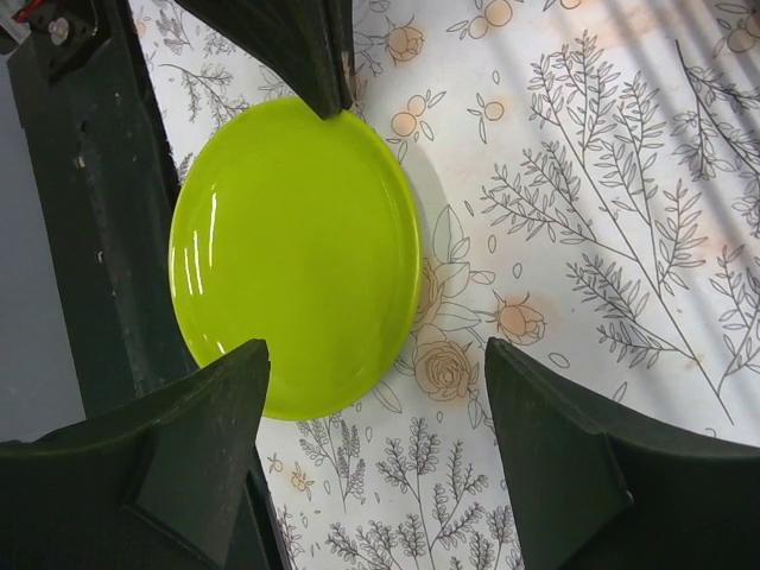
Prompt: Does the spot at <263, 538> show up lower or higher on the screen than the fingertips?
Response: Lower.

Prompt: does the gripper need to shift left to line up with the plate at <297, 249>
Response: Yes.

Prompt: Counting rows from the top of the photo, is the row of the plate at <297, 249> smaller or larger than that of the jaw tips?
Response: Smaller.

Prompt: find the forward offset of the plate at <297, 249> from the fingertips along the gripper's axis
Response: 3.3 inches.

